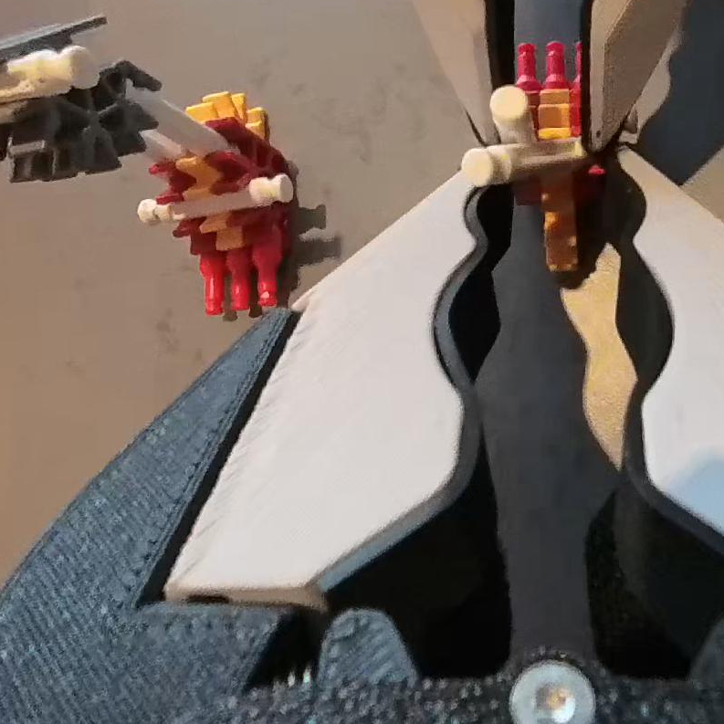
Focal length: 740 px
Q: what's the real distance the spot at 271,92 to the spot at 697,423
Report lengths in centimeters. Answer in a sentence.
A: The segment joining the spot at 271,92 and the spot at 697,423 has a length of 15 cm.
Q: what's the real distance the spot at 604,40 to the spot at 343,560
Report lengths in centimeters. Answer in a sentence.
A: The segment joining the spot at 604,40 and the spot at 343,560 has a length of 8 cm.
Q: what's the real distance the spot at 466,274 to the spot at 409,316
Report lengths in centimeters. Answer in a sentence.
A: The segment joining the spot at 466,274 and the spot at 409,316 has a length of 1 cm.
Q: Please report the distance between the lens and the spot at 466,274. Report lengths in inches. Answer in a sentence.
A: The distance from the camera to the spot at 466,274 is 4 in.
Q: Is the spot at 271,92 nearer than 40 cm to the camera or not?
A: yes
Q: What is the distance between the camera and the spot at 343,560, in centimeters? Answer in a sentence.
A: Along the camera's viewing axis, the spot at 343,560 is 7 cm out.
